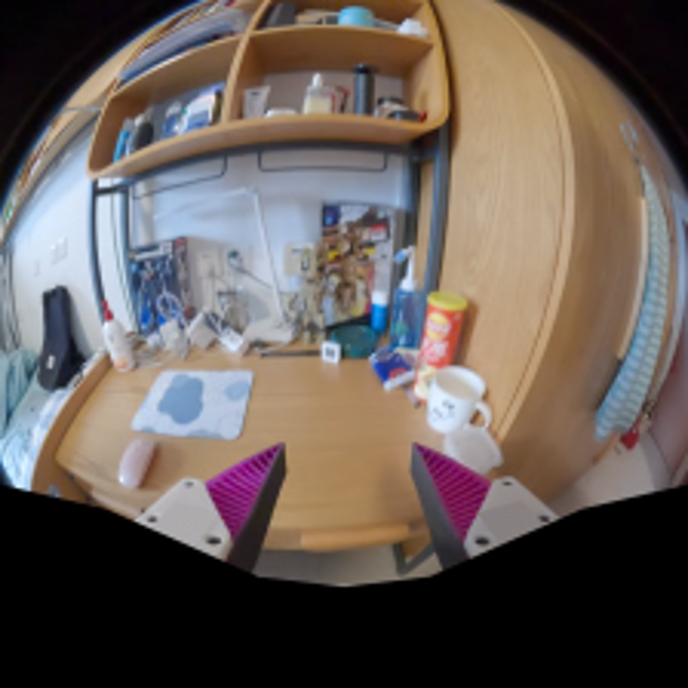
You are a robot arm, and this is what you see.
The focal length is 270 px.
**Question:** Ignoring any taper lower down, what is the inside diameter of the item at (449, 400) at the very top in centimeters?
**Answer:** About 10.1 cm

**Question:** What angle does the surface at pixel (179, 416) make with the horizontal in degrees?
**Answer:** About 2°

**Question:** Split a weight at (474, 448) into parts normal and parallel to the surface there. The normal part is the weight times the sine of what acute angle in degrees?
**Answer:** About 89°

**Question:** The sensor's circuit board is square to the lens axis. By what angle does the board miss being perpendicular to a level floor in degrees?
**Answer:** About 30°

